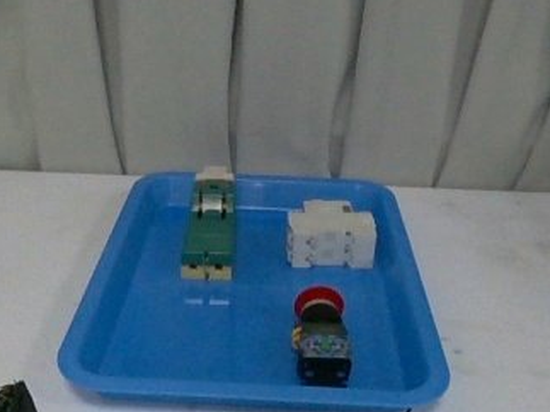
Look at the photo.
(1) How far does pixel (414, 361) lie from the point of view of this shot? Answer in mm.
Solution: Around 483 mm.
(2) I'd like to know the distance between pixel (389, 266) and pixel (237, 198). Answer in mm.
Solution: 181 mm
(3) camera to pixel (464, 358) distance pls
Answer in mm.
Solution: That's 516 mm.
